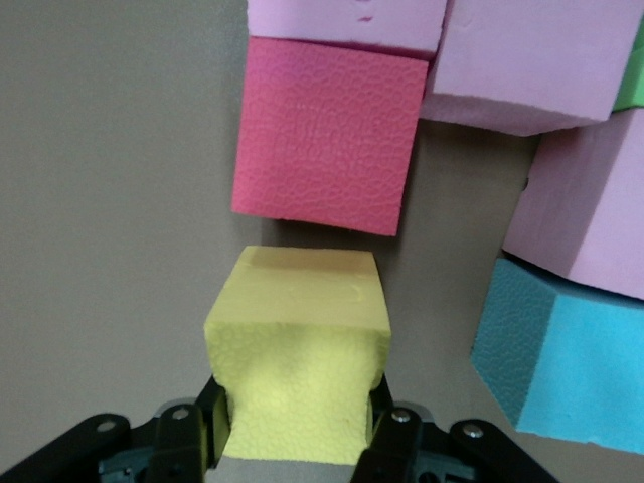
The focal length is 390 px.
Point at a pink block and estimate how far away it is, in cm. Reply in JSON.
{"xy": [329, 113], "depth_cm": 13.0}
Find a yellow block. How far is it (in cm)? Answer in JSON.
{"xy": [298, 332], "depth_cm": 12.7}
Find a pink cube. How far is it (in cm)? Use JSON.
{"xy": [404, 27], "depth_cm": 12.2}
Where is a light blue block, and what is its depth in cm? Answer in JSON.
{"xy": [557, 354], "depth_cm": 14.6}
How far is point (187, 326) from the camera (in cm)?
21.1
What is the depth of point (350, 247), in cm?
19.9
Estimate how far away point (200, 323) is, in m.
0.211
